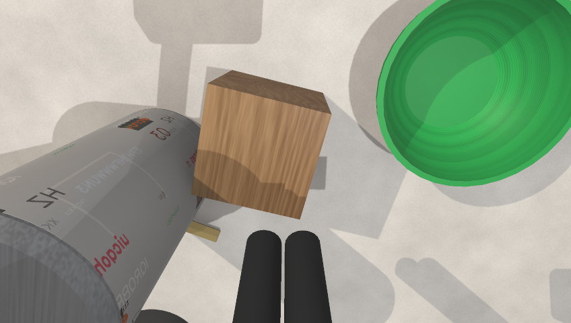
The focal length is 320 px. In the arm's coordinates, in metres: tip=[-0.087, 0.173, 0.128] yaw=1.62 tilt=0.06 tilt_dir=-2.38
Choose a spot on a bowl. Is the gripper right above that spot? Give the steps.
Bowl: at (477, 89)
Spot straight below the gripper: (286, 205)
Offset right in the image: about 0.101 m
Offset up in the image: about 0.047 m
Image right, in the arm's axes = (cos(yaw), sin(yaw)) = (cos(1.62), sin(1.62)) = (-0.049, 0.999)
Image up, in the arm's axes = (-sin(yaw), cos(yaw)) = (-0.999, -0.049)
Move = offset right * image right + offset up * image up = 0.101 * (-0.049, 0.999) + 0.047 * (-0.999, -0.049) = (-0.052, 0.099) m
New position = tip + move = (-0.087, 0.173) + (-0.052, 0.099) = (-0.139, 0.272) m
Distance to move = sqrt((-0.052)^2 + 0.099^2) = 0.112 m
Lined up (within 0.02 m)? 0.112 >= 0.02, so no
